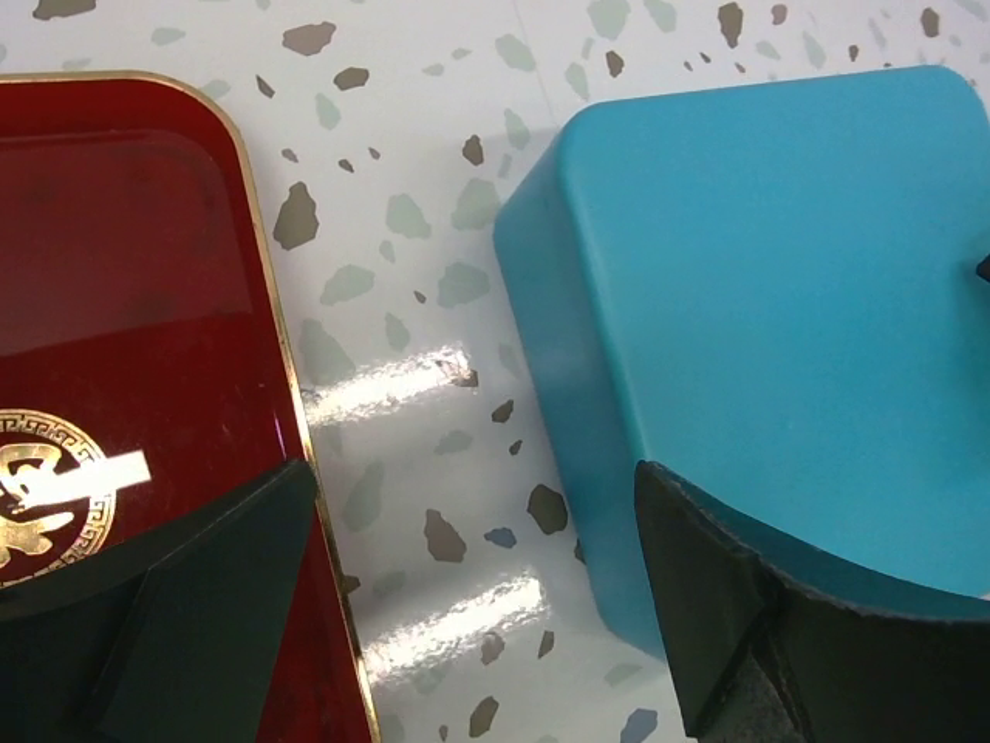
Which side of the fingers is the red tray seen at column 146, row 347 on, and how far over? Use cm.
Left 10.5 cm.
After a 10 cm push forward along its pointing axis, is the end effector still shy of the red tray?
No.
